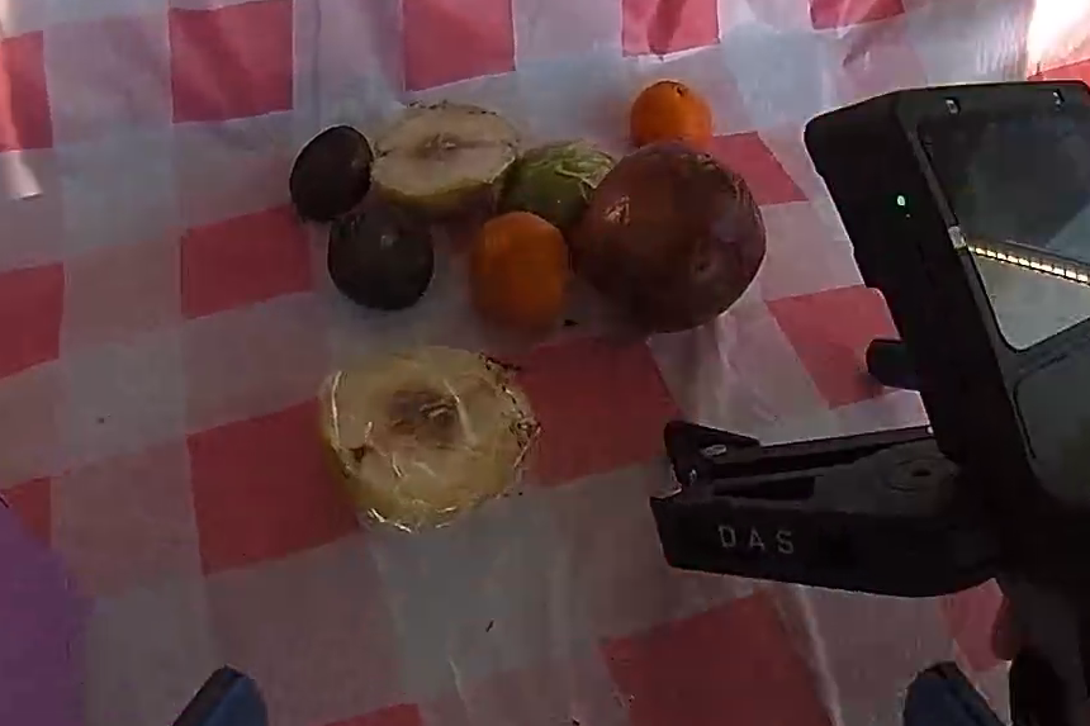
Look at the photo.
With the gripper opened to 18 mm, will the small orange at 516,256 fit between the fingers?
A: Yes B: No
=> B
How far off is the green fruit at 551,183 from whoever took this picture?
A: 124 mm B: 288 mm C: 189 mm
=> B
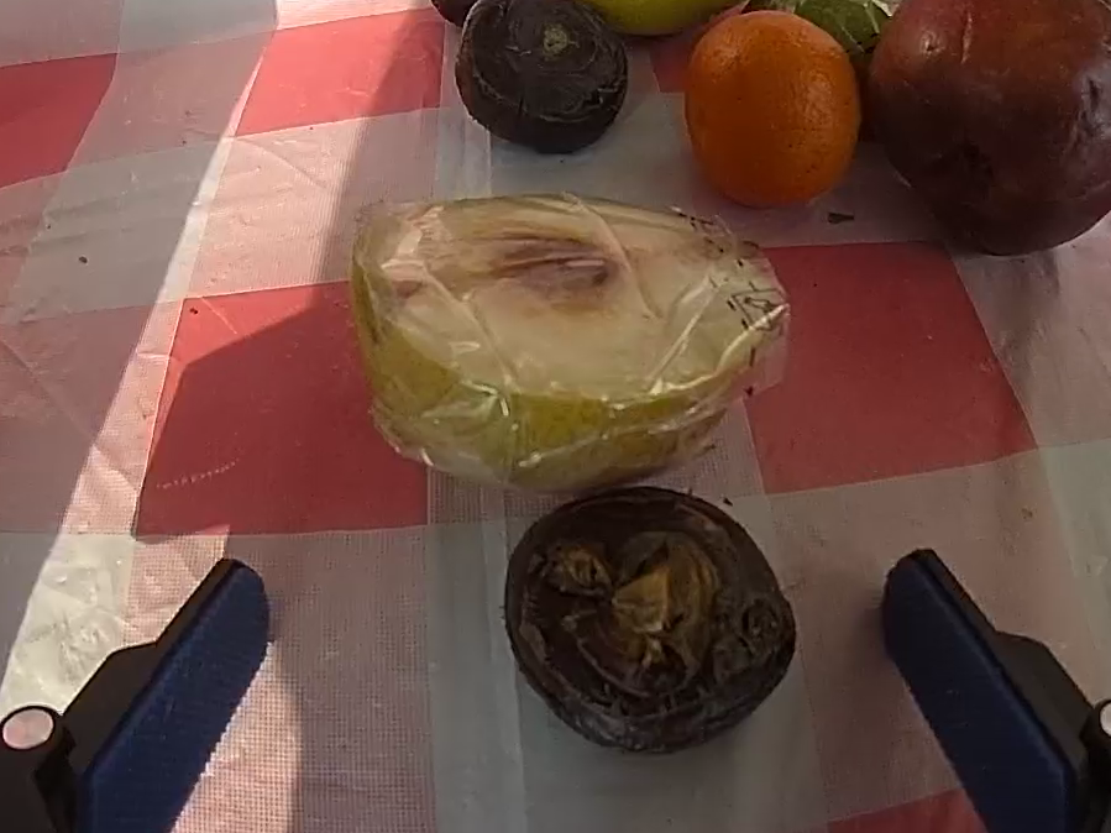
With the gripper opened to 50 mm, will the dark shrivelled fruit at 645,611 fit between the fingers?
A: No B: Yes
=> B
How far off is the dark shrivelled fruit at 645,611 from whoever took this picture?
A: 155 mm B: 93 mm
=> B
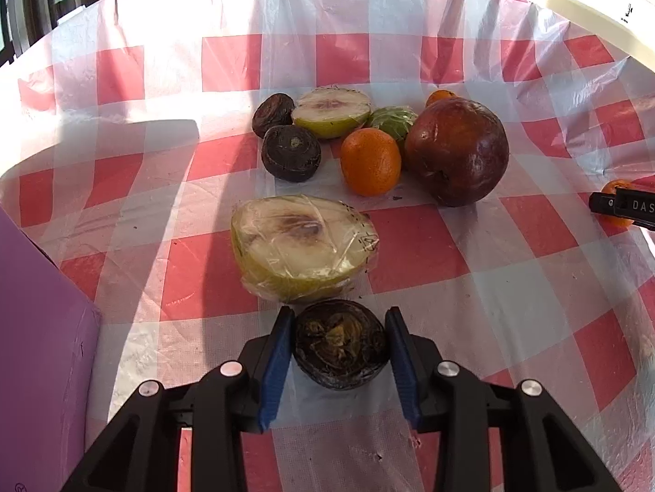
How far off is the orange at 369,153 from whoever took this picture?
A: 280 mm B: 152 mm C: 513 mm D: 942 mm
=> B
